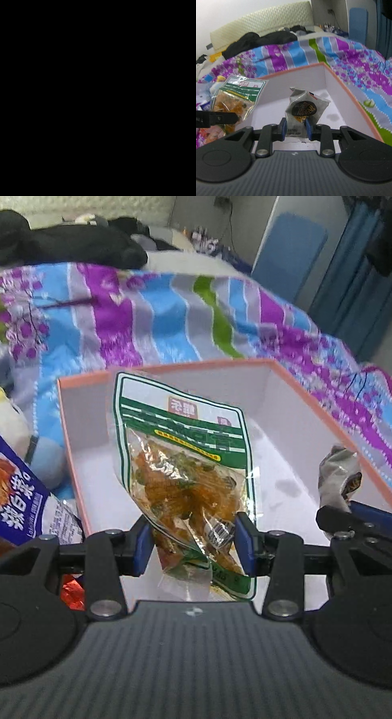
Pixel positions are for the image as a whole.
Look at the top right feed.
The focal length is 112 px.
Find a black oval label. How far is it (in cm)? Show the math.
Location: (304, 107)
Edges: (291, 109), (317, 109)
Size in the image = 317 − 291 = 26 px
Actual size ≈ 3.5 cm
Distance = focal length × actual size / size in the image = 112 × 3.5 / 26 = 15.1 cm
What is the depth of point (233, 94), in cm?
19.7
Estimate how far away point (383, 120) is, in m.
0.256
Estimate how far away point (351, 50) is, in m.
0.565
